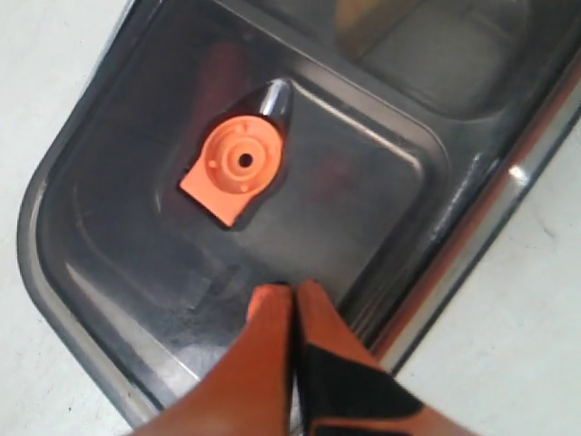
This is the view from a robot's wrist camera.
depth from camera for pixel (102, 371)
roughly 0.158 m
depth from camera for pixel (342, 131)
roughly 0.215 m
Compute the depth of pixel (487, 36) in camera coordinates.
roughly 0.200 m
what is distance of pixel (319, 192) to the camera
roughly 0.217 m
